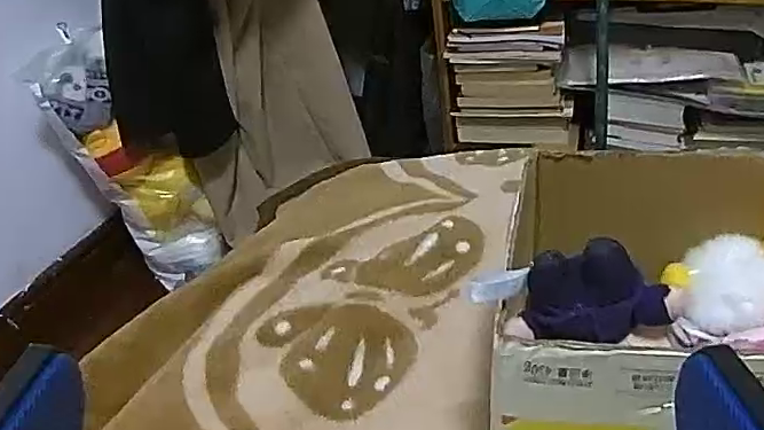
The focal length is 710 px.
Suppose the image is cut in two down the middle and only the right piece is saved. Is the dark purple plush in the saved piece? yes
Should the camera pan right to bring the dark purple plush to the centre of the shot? yes
